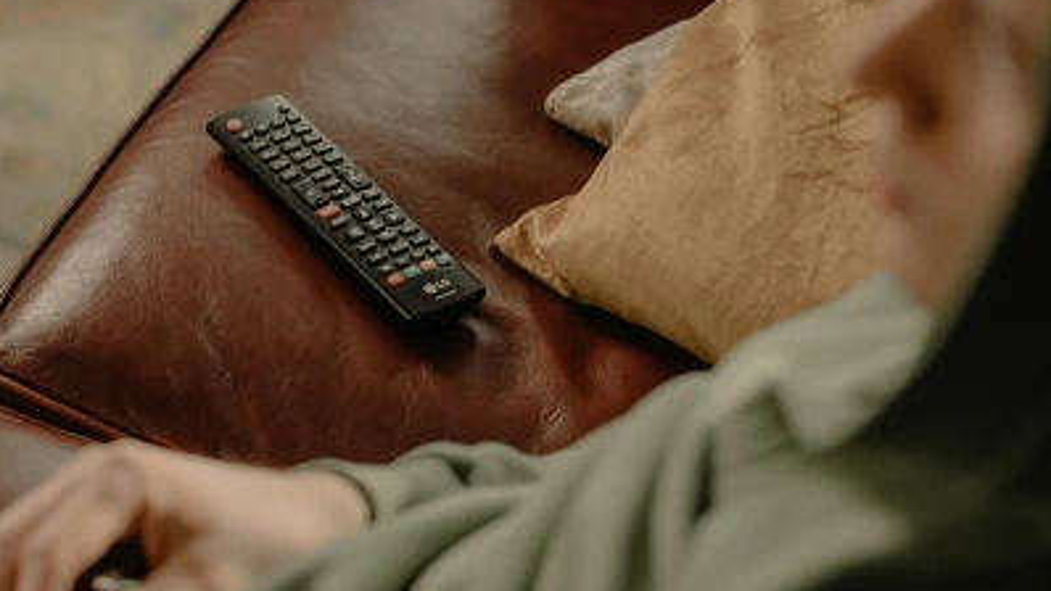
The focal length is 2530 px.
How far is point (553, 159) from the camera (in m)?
1.50
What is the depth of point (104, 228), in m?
1.42
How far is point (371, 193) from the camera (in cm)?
143.6
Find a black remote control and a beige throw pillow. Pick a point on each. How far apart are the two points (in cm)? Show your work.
Black remote control: at (347, 212), depth ≈ 142.6 cm
Beige throw pillow: at (767, 98), depth ≈ 134.1 cm
Difference in the image plane ≈ 22.9 cm
Depth difference = 142.6 - 134.1 = 8.5 cm
Total distance = sqrt(difference in the image plane^2 + depth difference^2) = sqrt(22.9^2 + 8.5^2) = 24.4 cm
